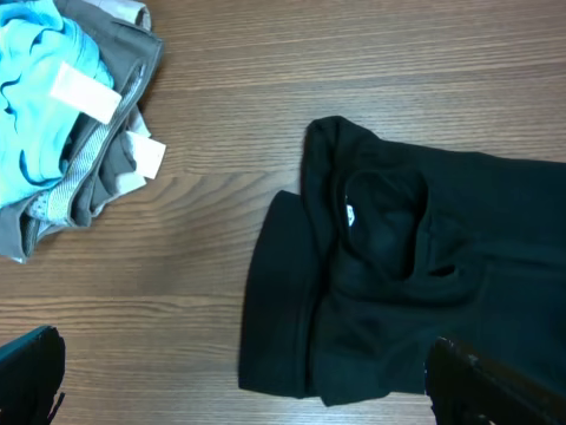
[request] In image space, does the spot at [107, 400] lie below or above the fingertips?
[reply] below
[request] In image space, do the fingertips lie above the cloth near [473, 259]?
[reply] no
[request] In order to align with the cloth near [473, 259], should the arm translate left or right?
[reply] right
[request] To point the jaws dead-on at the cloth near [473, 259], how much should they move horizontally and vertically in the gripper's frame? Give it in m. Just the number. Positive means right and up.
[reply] [0.213, -0.125]
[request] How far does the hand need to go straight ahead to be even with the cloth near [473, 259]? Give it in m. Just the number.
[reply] 0.234
